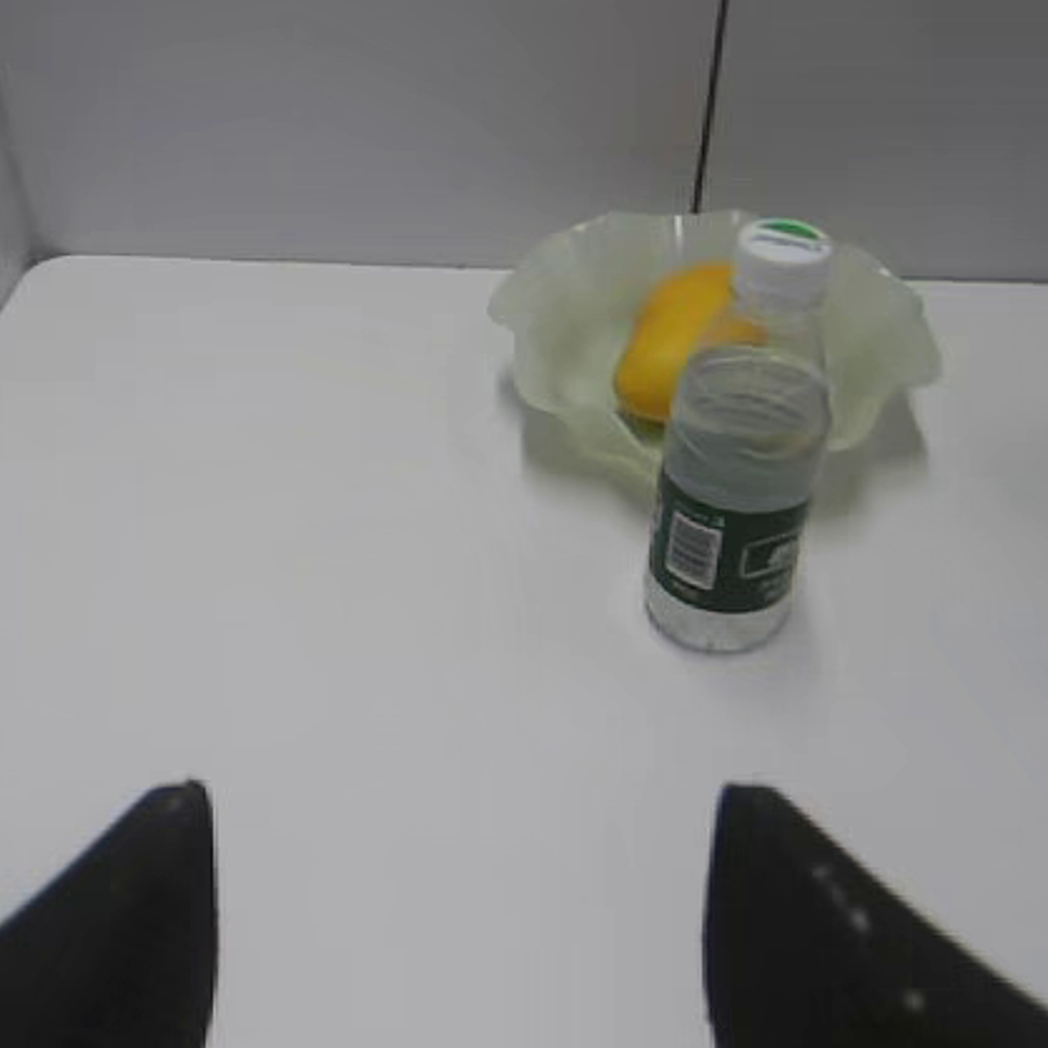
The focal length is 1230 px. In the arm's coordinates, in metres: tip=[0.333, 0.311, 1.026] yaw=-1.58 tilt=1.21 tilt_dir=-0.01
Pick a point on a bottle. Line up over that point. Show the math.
Bottle: at (750, 417)
Where the gripper would land: below the picture
Gap right in the picture ≈ 0.110 m
Gap up in the picture ≈ 0.288 m
Picture right, in the arm's axes = (cos(yaw), sin(yaw)) = (cos(-1.58), sin(-1.58)) = (-0.009, -1.000)
Picture up, in the arm's axes = (-sin(yaw), cos(yaw)) = (1.000, -0.009)
Move = gap right × picture right + gap up × picture up = 0.110 × (-0.009, -1.000) + 0.288 × (1.000, -0.009) = (0.287, -0.113) m
Goal = tip + move = (0.333, 0.311) + (0.287, -0.113) = (0.620, 0.198) m
Distance to move = √(0.287² + (-0.113)²) = 0.308 m
Already lined up (within 0.02 m)? 0.308 ≥ 0.02, so no
